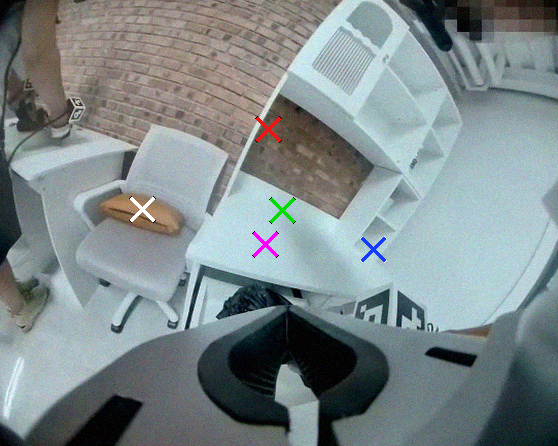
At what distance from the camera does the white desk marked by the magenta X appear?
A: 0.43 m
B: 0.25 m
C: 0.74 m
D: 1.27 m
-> A: 0.43 m
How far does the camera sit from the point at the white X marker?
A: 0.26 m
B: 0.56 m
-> B: 0.56 m
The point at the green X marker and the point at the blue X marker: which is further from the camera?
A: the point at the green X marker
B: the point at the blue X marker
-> B: the point at the blue X marker
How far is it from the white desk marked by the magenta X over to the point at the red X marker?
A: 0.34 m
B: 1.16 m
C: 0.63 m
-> C: 0.63 m
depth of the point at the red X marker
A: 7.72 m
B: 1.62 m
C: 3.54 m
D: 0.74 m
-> D: 0.74 m
